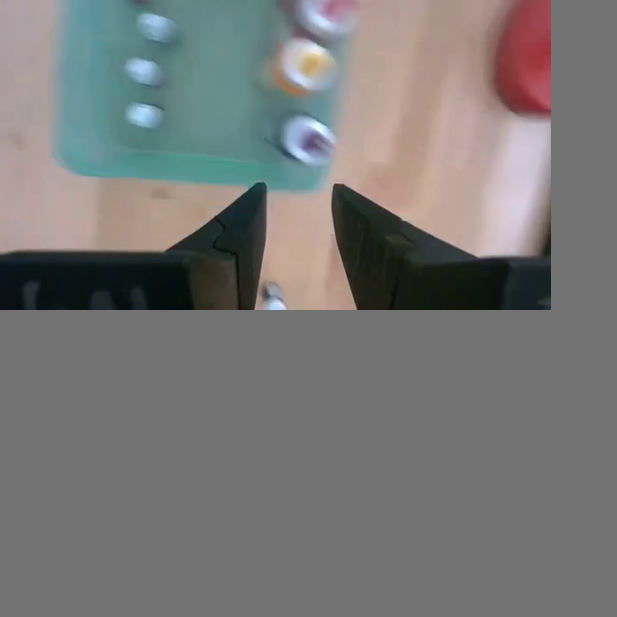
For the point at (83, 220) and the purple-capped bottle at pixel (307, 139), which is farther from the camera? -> The point at (83, 220).
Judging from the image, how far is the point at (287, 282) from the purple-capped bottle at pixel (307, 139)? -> 0.184 m.
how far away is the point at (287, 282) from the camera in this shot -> 0.291 m.
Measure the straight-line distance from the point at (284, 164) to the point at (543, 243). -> 0.342 m.
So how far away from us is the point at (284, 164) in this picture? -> 0.270 m.
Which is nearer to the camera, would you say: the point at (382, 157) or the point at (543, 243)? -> The point at (382, 157).
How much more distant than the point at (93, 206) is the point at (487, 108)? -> 0.050 m.
